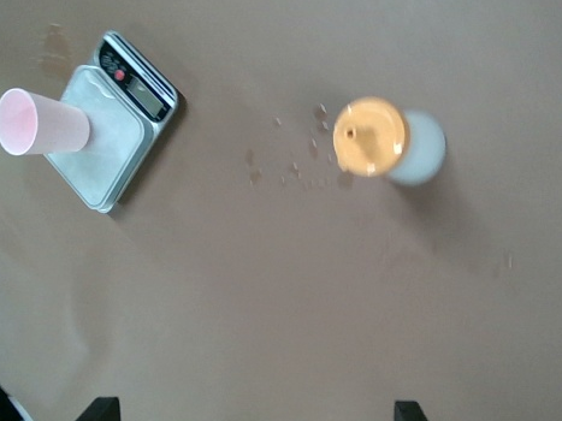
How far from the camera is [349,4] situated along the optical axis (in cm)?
49.6

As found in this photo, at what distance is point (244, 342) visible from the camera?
57.9cm

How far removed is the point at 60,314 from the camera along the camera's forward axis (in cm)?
72.3

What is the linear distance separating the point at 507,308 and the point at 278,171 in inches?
11.14

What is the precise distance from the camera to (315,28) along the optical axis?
0.513m

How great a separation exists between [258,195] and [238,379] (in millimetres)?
239

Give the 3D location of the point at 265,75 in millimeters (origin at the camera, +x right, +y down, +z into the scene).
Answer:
(-18, -154, 544)

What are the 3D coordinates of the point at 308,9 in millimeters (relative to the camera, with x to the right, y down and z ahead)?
(30, -217, 516)

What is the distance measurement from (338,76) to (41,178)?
0.486m

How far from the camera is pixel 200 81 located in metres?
0.582

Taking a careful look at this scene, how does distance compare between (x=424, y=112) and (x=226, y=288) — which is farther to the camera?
(x=226, y=288)

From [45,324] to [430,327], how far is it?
598 mm

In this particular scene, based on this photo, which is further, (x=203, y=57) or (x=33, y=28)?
(x=33, y=28)

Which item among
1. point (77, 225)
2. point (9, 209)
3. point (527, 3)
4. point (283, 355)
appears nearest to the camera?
point (527, 3)

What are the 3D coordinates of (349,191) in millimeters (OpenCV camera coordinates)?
(75, -20, 508)

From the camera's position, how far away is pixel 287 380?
55.7cm

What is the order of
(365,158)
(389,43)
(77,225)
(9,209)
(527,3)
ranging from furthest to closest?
(9,209) > (77,225) > (389,43) > (527,3) > (365,158)

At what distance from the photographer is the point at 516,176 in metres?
0.435

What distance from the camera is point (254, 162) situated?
55.7 cm

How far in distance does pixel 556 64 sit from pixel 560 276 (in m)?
0.193

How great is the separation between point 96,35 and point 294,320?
0.465 meters

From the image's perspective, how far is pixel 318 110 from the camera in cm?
51.8

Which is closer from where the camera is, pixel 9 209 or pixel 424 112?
pixel 424 112
